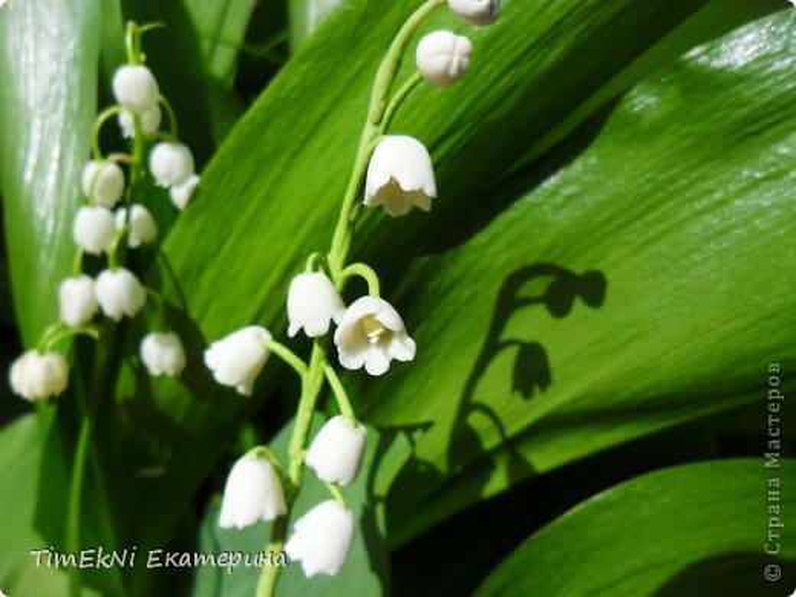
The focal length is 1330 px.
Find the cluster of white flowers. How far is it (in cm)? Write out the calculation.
Position in the image: (110, 233)
Opposite edges: (61, 392), (153, 77)
Size in the image = sqrt((153 - 61)^2 + (392 - 77)^2) = 328 px
Real size: about 4.5 cm
Distance = focal length * real size / size in the image = 1330 * 4.5 / 328 = 18.2 cm
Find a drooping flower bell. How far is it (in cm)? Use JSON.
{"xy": [372, 337], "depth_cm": 13.9}
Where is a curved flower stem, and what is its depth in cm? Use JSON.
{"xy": [340, 395], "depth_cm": 13.5}
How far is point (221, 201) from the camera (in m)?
0.181
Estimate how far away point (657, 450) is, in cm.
19.8
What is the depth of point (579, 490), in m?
0.198
